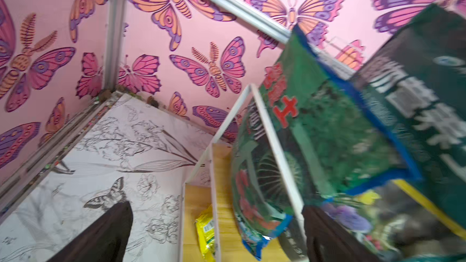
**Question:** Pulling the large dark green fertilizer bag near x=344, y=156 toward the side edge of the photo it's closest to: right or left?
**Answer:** right

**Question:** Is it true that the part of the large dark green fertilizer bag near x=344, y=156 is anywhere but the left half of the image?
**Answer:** yes

